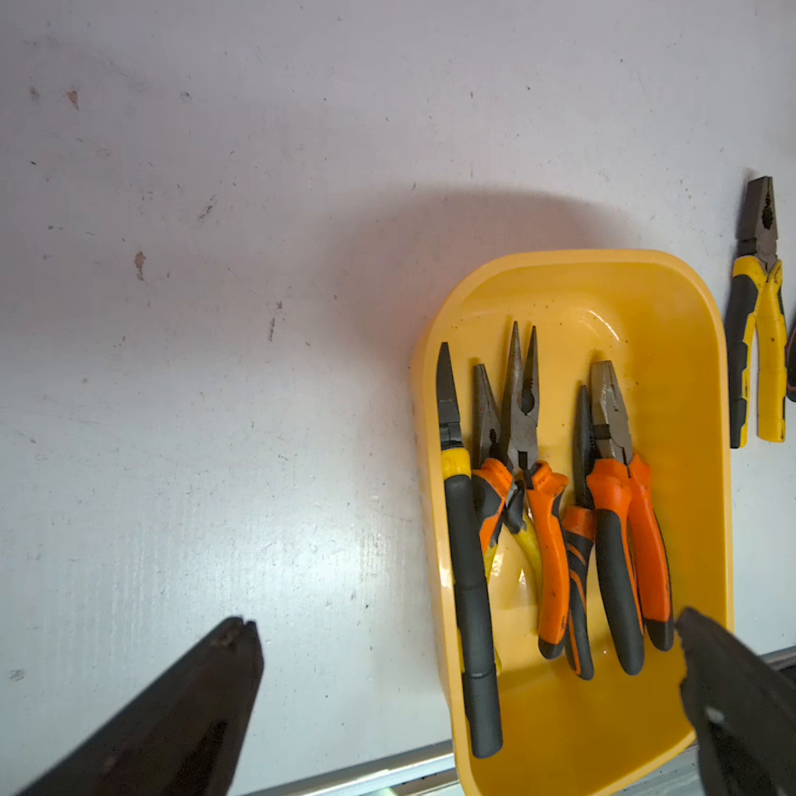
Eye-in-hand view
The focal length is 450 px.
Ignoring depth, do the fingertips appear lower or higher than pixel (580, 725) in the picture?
higher
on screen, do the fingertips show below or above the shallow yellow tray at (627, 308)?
below
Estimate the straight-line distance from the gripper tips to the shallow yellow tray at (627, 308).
21.4 centimeters
